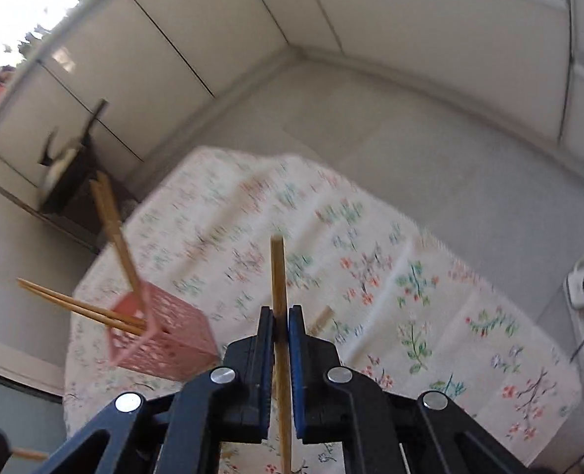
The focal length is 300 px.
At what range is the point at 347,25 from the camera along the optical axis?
733 millimetres

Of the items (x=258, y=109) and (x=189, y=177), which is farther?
(x=258, y=109)

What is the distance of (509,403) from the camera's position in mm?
167

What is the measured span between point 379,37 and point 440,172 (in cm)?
41.0

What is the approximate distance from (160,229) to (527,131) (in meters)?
0.774

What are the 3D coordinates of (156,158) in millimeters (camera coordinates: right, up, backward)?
(-574, 337, -1180)

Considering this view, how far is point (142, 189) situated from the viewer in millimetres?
1183

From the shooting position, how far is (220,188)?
0.449 m

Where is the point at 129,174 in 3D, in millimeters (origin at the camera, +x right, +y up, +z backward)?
(-690, 273, -1151)

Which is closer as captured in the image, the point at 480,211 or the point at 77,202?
the point at 480,211

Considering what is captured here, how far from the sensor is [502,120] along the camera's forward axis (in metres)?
0.554

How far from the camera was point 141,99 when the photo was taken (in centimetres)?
98.8

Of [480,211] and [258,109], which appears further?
[258,109]

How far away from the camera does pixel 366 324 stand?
0.859ft

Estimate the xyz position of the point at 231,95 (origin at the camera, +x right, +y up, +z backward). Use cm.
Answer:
(-25.3, 60.4, -118.0)

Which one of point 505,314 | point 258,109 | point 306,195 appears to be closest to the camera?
point 505,314

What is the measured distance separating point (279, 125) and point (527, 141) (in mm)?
757

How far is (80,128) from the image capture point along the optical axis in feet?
2.982

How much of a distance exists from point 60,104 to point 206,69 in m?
0.596

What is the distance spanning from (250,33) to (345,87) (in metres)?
0.486

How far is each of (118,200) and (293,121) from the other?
667mm

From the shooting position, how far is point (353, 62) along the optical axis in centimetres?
91.4

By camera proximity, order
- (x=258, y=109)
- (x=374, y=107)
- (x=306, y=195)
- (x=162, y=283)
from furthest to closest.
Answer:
(x=258, y=109)
(x=374, y=107)
(x=162, y=283)
(x=306, y=195)
